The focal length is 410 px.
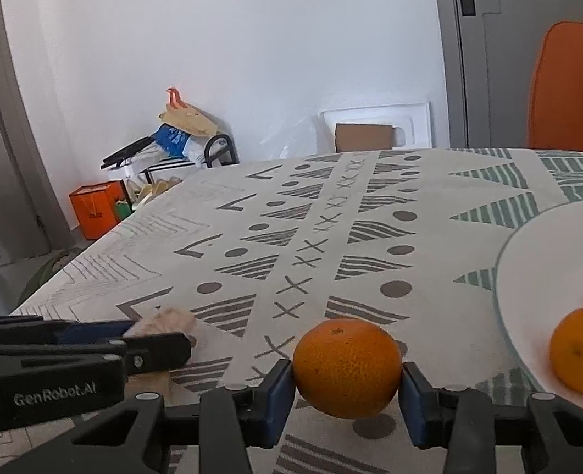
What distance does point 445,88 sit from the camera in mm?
1438

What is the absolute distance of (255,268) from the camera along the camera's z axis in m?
0.29

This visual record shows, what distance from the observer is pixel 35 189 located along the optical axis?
2.30 meters

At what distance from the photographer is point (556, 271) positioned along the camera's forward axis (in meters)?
0.18

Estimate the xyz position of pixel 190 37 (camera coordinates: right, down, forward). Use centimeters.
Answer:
(-49.0, -92.2, 170.4)

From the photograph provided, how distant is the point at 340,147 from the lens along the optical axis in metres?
1.67

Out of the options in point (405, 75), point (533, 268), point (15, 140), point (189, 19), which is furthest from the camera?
point (15, 140)

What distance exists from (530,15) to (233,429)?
1.62 m

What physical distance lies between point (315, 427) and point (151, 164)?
1923mm

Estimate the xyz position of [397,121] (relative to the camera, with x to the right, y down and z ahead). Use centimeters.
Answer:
(40.9, -46.8, 155.7)

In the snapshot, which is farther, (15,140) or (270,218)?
(15,140)

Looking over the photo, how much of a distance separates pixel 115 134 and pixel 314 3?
4.283ft

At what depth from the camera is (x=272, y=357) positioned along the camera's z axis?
8.37 inches

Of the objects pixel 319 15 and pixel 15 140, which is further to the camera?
pixel 15 140

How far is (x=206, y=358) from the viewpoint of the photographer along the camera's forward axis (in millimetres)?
223

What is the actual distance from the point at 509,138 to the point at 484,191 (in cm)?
133.4

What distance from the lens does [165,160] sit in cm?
187.7

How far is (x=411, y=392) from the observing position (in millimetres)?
106

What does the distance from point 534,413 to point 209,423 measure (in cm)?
6.9

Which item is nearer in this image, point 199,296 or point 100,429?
point 100,429

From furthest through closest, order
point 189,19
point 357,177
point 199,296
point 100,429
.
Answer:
point 189,19
point 357,177
point 199,296
point 100,429

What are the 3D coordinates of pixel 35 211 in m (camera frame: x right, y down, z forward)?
(-1.751, -0.204, 2.401)

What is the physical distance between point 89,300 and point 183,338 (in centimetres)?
16.5
